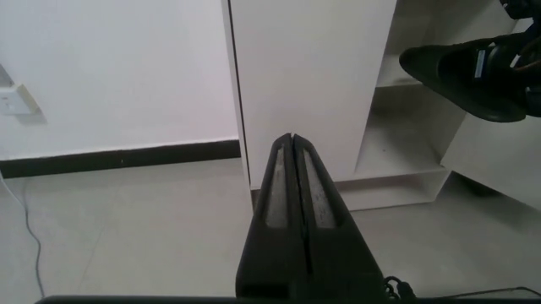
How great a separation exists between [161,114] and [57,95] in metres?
0.23

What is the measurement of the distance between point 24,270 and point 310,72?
715 mm

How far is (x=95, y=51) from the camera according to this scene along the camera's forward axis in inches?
22.96

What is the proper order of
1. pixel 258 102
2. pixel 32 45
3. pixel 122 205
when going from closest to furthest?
pixel 258 102 < pixel 32 45 < pixel 122 205

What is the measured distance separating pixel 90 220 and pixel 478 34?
0.91m

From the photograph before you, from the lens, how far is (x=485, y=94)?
1.012 ft

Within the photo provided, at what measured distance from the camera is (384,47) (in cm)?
39.9

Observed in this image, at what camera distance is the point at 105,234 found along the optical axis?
63.6 centimetres

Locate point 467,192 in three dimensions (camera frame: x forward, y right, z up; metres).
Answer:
(0.699, 0.522, -0.096)

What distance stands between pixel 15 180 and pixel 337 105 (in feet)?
2.86

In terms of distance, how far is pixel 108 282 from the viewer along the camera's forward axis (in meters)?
0.56

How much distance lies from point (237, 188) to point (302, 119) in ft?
1.05

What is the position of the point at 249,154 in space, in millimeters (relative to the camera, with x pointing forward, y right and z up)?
(502, -32, 2)

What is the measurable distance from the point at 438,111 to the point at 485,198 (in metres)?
0.29

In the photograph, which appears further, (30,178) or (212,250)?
(30,178)

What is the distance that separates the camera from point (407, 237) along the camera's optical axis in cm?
62.0

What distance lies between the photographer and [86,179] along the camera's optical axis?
0.74 meters

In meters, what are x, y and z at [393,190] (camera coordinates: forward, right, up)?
(0.693, 0.322, -0.088)

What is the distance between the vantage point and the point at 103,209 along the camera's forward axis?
68.1 cm

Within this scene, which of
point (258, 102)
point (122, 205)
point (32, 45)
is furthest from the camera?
point (122, 205)

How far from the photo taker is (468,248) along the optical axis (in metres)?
0.60

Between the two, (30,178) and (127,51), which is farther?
(30,178)

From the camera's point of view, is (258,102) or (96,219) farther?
(96,219)
